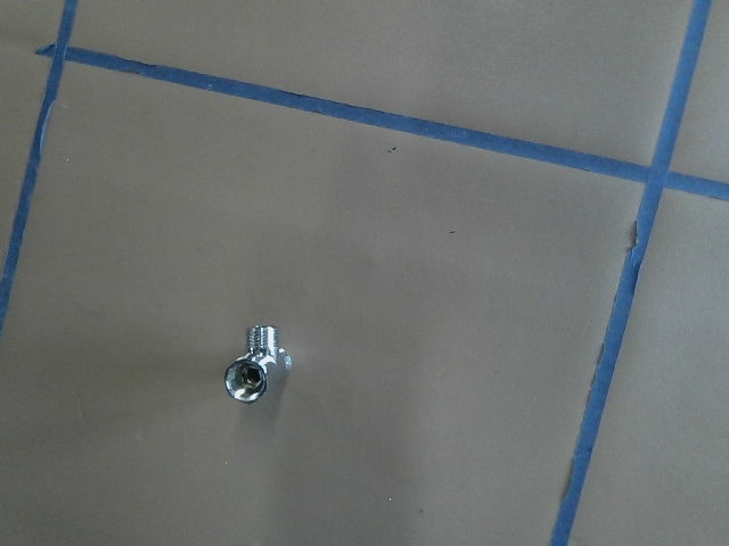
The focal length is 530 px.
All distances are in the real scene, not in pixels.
what is distance between the spot at pixel <488, 145> and the spot at pixel <141, 71> -> 236 millimetres
How far back from the lens is the spot at pixel <666, 386>? -> 315 millimetres
The spot at pixel <127, 226> closer than 700 millimetres to the lens? (yes/no) -> yes
Judging from the image, how far is the spot at pixel <406, 315> from the spot at pixel <127, 226>? -> 197 millimetres
Report the depth value at the spot at pixel <141, 71>. -> 355 millimetres
Estimate the distance from the camera to the spot at pixel <201, 313>. -> 350 millimetres
depth from camera for the spot at pixel <406, 315> -> 334 millimetres
What is the direct line distance between the spot at pixel <666, 386> and the spot at pixel <580, 527>? -> 101 millimetres
